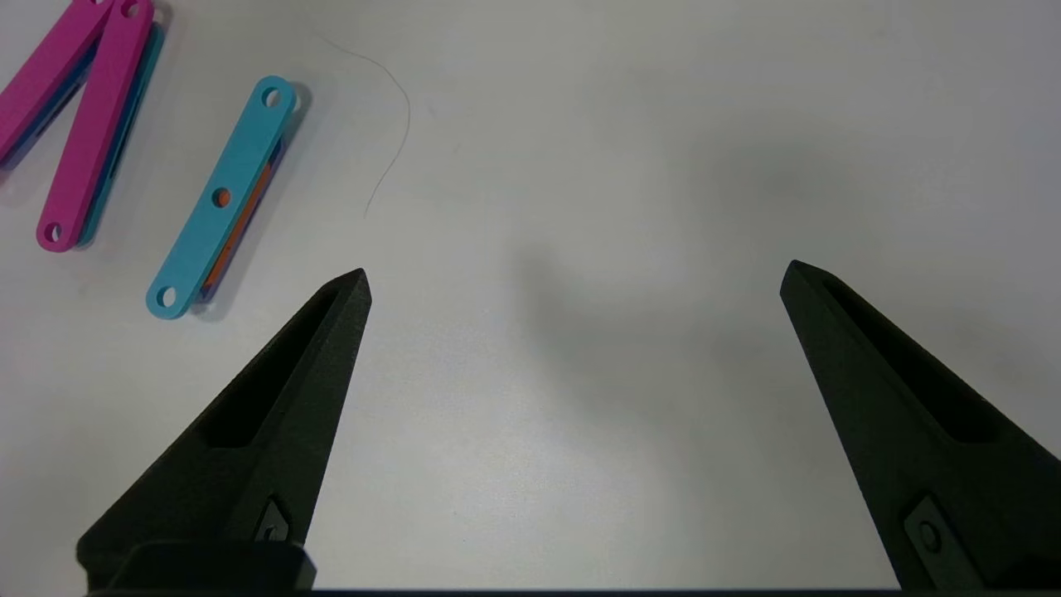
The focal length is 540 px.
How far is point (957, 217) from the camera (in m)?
0.21
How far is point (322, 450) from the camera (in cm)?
9.7
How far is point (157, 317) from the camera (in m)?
0.25
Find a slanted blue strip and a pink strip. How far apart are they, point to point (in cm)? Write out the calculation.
Slanted blue strip: pixel (263, 121), depth ≈ 23.8 cm
Pink strip: pixel (127, 30), depth ≈ 25.3 cm
Gap across the image ≈ 8.6 cm
Depth gap = 25.3 − 23.8 = 1.5 cm
Distance = √(gap across the image² + depth gap²) = √(8.6² + 1.5²) = 8.7 cm
